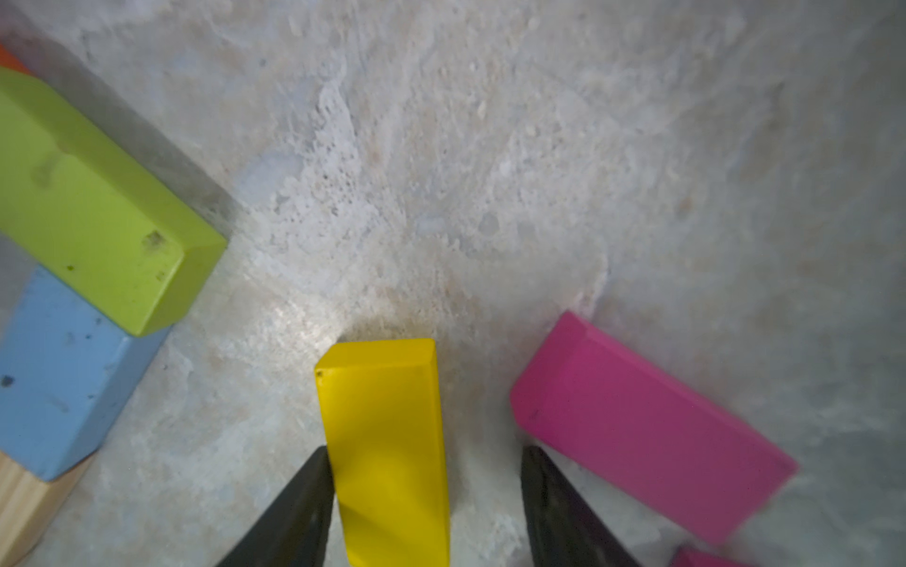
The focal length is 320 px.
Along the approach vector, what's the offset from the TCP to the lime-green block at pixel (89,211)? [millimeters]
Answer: 12 mm
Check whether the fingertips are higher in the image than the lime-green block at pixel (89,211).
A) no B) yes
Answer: A) no
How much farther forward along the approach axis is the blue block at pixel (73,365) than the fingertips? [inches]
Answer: 0.2 in
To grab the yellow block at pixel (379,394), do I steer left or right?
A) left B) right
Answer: A) left
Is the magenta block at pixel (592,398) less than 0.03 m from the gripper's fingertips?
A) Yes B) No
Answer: B) No
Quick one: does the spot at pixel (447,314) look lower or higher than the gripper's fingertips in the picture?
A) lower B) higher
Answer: B) higher
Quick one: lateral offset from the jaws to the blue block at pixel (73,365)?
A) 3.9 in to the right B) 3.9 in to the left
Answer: B) 3.9 in to the left
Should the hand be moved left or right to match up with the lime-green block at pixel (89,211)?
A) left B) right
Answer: A) left
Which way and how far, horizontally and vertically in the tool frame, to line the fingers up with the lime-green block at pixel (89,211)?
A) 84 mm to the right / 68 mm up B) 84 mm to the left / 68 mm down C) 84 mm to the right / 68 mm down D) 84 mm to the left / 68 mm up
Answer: D) 84 mm to the left / 68 mm up
